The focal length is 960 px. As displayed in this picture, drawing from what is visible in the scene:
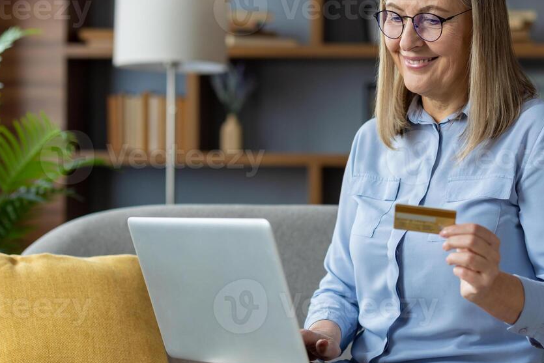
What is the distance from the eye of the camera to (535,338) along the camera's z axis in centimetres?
143

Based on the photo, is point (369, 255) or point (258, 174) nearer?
point (369, 255)

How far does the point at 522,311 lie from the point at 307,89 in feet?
9.27

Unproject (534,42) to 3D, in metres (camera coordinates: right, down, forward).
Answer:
(1.08, -0.58, 3.95)

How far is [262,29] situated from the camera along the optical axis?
3887 millimetres

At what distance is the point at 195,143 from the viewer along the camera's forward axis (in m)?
3.86

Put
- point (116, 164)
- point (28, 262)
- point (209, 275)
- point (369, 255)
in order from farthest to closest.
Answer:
1. point (116, 164)
2. point (28, 262)
3. point (369, 255)
4. point (209, 275)

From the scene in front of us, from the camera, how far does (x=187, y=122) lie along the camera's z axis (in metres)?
3.88

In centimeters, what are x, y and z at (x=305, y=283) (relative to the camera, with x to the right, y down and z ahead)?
(8, 23, 218)

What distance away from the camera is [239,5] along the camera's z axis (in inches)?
160

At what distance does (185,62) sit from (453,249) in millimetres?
2295

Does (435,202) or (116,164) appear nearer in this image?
(435,202)

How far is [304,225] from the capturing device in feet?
7.27

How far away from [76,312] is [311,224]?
58 cm

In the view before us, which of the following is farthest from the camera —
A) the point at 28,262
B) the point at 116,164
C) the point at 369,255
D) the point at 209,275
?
the point at 116,164

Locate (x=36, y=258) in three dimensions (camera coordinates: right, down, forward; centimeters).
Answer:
(-49, 16, 203)

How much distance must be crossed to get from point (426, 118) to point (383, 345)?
41 cm

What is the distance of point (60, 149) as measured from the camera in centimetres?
327

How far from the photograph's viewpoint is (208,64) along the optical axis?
3.53 metres

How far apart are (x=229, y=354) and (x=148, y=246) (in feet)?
0.67

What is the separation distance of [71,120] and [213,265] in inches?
109

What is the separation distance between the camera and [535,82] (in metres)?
3.97

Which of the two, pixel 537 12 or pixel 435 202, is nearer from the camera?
pixel 435 202
